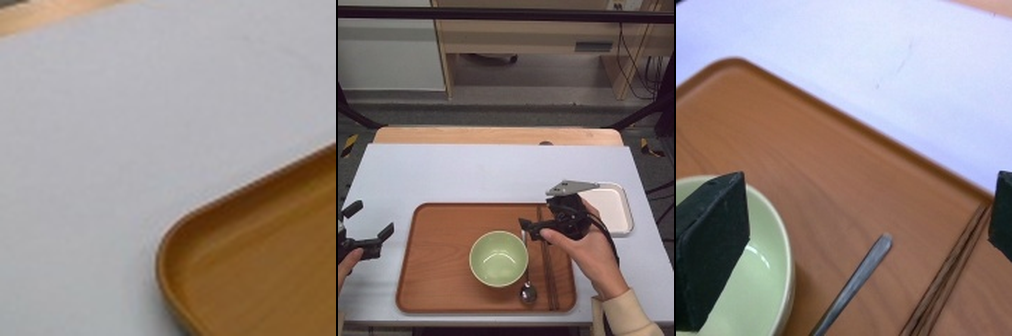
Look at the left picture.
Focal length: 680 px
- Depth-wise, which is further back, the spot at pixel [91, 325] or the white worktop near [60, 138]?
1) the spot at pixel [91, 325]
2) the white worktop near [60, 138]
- 2
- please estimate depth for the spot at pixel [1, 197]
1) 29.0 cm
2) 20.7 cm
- 1
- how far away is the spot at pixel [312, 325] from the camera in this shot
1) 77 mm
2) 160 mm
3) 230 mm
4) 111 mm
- 3
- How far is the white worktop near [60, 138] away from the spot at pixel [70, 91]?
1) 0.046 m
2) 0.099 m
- 1
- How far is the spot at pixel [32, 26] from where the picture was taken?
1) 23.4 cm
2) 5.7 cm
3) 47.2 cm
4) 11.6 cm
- 3
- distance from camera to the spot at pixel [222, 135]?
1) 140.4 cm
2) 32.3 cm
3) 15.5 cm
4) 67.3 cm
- 2
